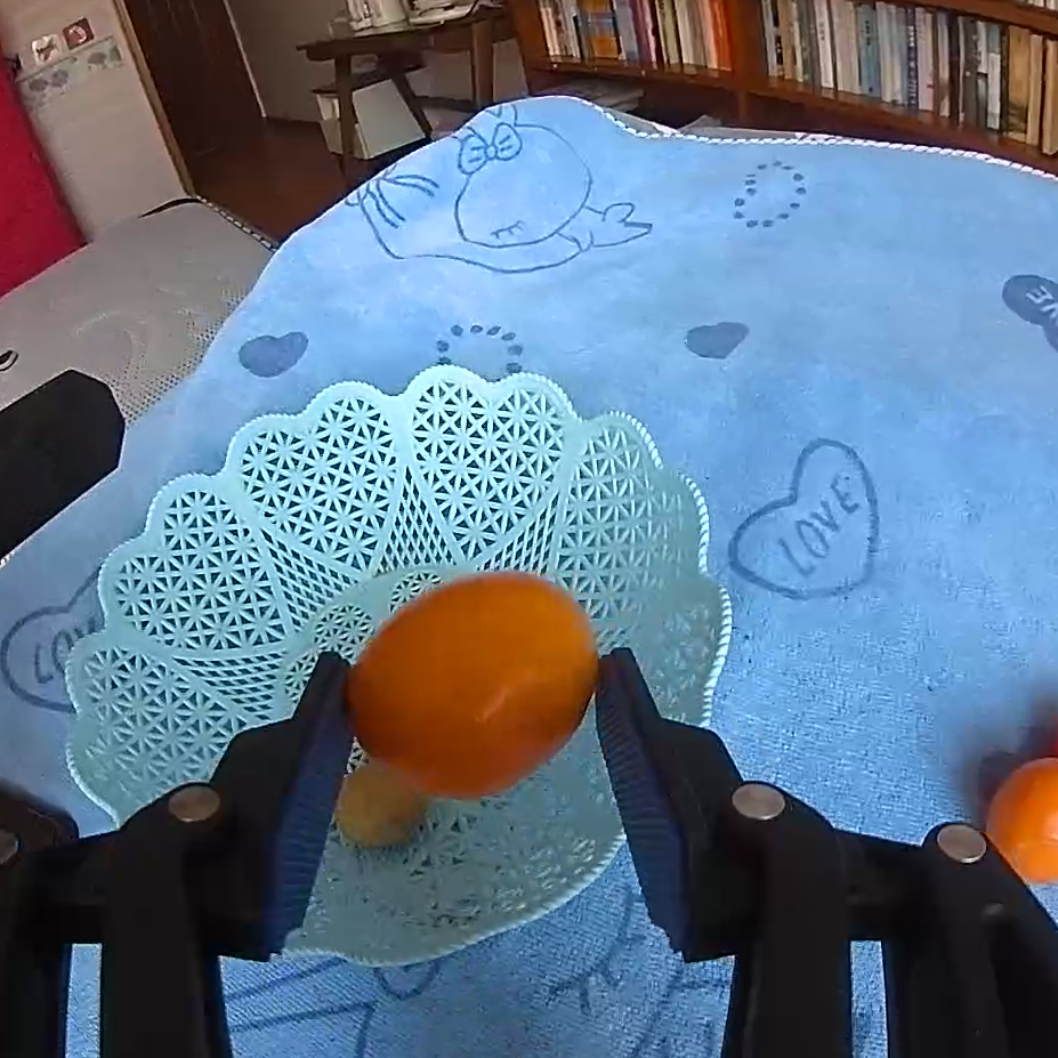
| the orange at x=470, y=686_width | 4.0 cm |
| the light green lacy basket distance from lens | 28.9 cm |
